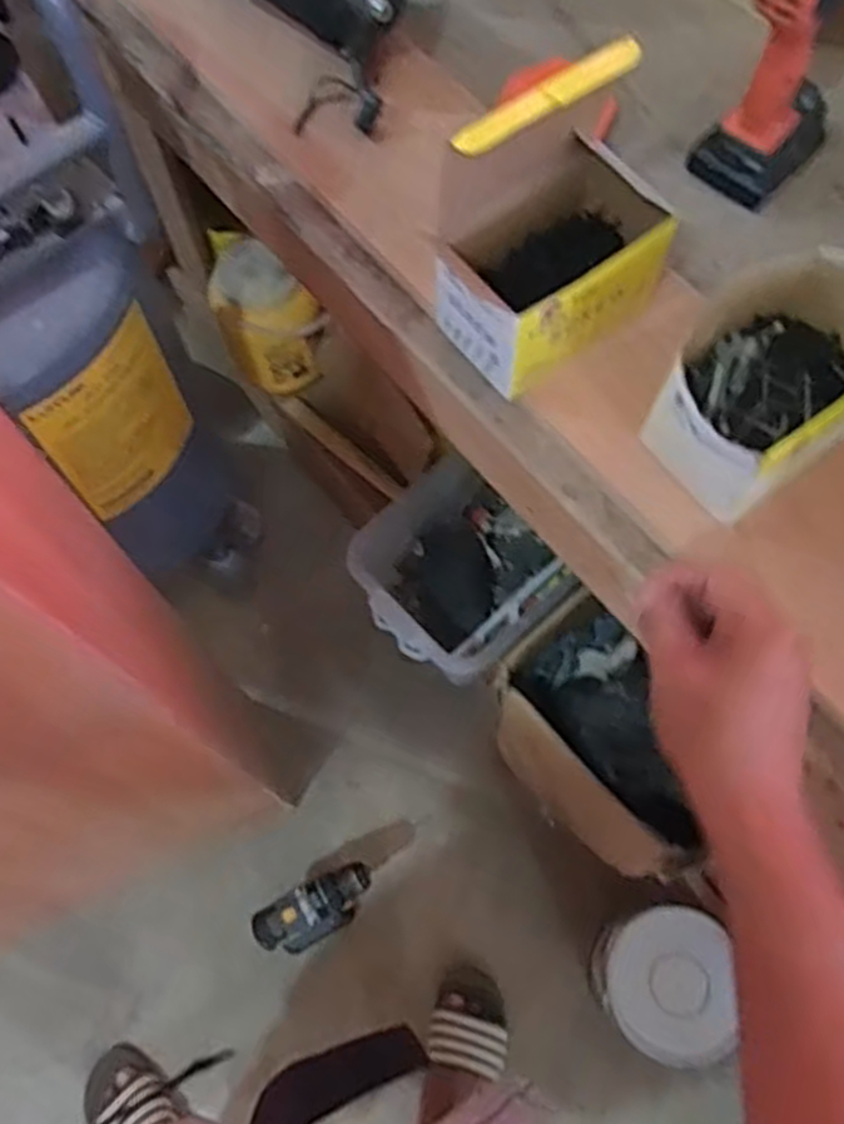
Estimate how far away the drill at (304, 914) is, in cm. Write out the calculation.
Opposite edges: (257, 944), (371, 870)
Actual size ≈ 19.1 cm
Size in the image = √((371 − 257)² + (944 − 870)²) = 136 px
Focal length ≈ 860 px
Distance from the camera = focal length × actual size / size in the image = 860 × 19.1 / 136 = 120.8 cm
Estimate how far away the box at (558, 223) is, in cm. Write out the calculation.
Opposite edges: (633, 39), (507, 399)
Actual size ≈ 26.5 cm
Size in the image = √((633 − 507)² + (399 − 39)²) = 381 px
Distance from the camera = focal length × actual size / size in the image = 860 × 26.5 / 381 = 59.8 cm
